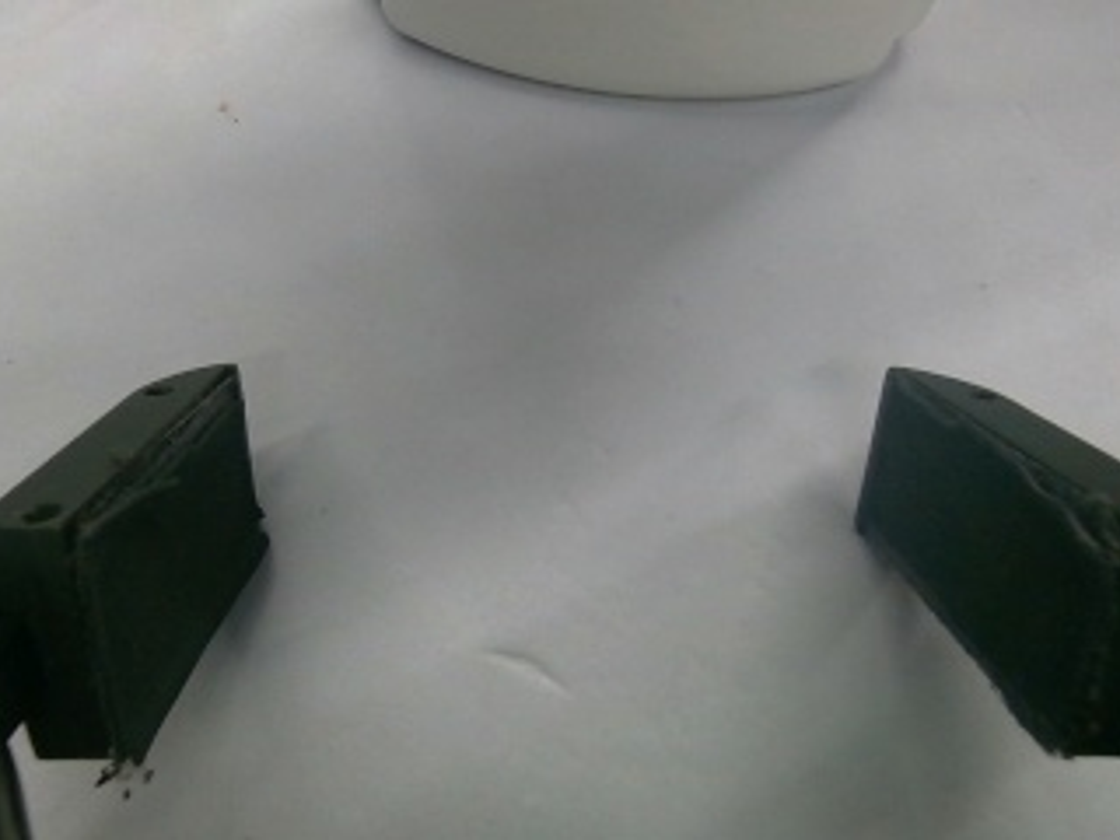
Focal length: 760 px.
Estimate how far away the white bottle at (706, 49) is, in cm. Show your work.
Real span ~ 8.1 cm
Endpoints: (442, 49), (890, 49)
Span in the image = 890 - 442 = 448 px
Depth = focal length * real span / span in the image = 760 * 8.1 / 448 = 13.7 cm
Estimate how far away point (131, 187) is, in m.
0.124
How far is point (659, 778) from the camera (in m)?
0.088
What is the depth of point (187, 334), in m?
0.113
